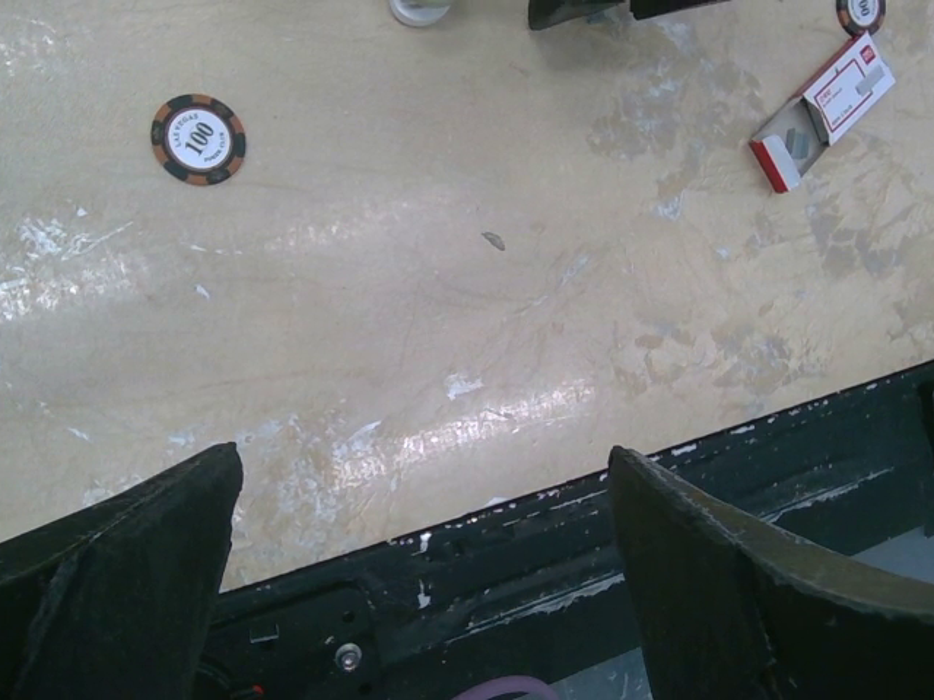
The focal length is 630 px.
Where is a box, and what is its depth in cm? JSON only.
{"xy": [841, 94], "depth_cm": 38.7}
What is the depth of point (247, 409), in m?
0.298
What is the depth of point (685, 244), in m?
0.371
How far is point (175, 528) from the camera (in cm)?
11.1
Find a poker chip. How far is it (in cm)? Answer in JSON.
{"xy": [196, 124], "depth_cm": 27.9}
